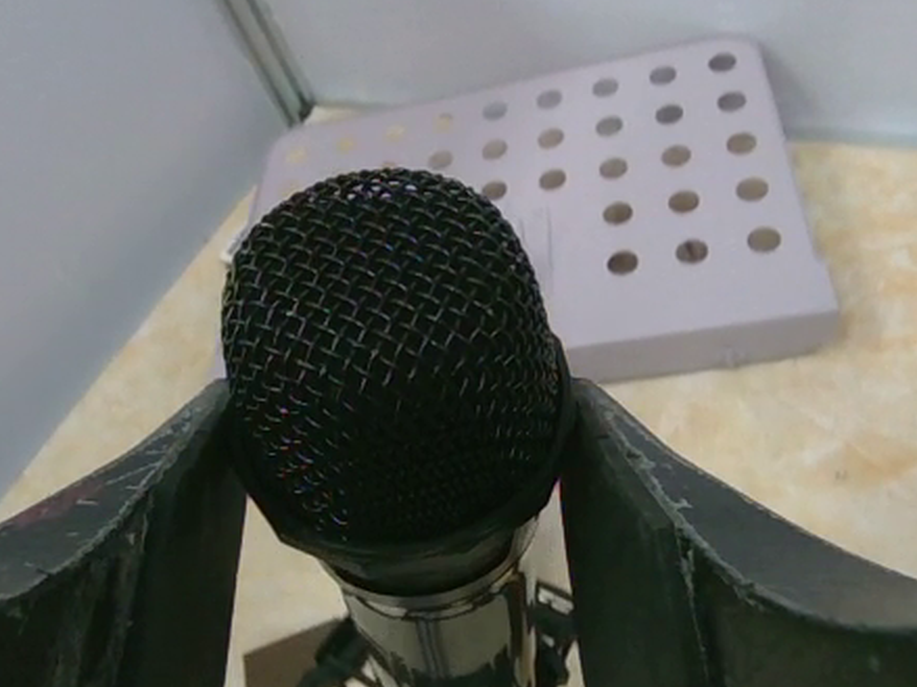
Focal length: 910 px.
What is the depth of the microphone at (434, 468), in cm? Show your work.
Physical span ≈ 4.4 cm
Edges: (245, 485), (561, 458)
Apparent span = √((561 − 245)² + (485 − 458)²) = 317 px
Distance from the camera = focal length × physical span ÷ apparent span = 910 × 4.4 ÷ 317 = 12.6 cm
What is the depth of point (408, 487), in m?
0.120
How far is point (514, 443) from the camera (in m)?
0.124
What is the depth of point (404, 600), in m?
0.138
